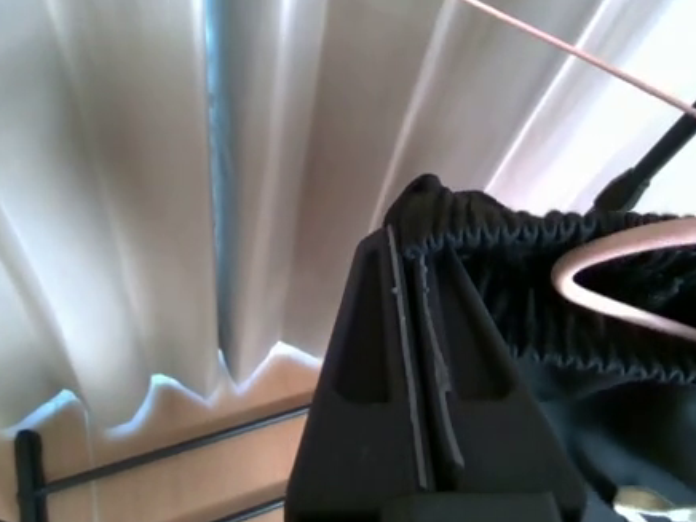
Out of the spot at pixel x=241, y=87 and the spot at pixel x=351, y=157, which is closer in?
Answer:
The spot at pixel x=241, y=87
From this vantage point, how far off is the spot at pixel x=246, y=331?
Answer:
36.9 in
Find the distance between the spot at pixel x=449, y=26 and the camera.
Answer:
20.2 in
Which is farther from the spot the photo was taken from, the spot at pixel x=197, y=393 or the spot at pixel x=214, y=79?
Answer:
The spot at pixel x=197, y=393
